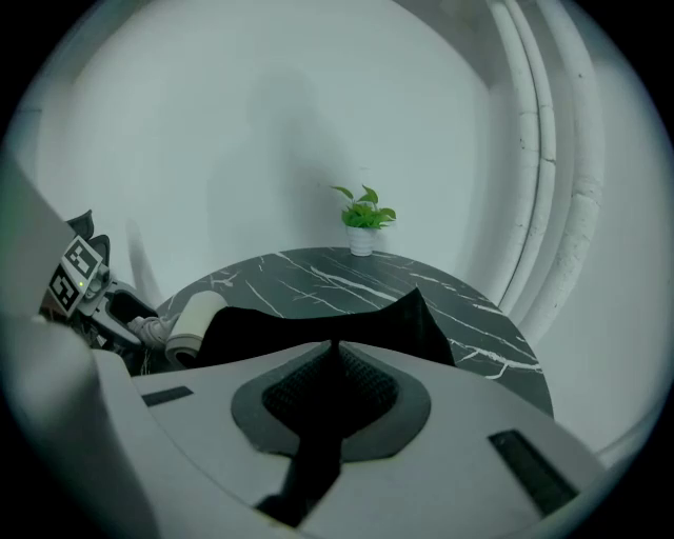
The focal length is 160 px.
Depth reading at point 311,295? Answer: Around 334 mm
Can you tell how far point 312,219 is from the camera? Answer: Around 557 mm
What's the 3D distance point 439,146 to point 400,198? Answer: Around 268 mm
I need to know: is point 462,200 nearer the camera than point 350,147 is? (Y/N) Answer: N
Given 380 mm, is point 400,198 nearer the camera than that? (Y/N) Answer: N
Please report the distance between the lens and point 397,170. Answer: Around 498 mm
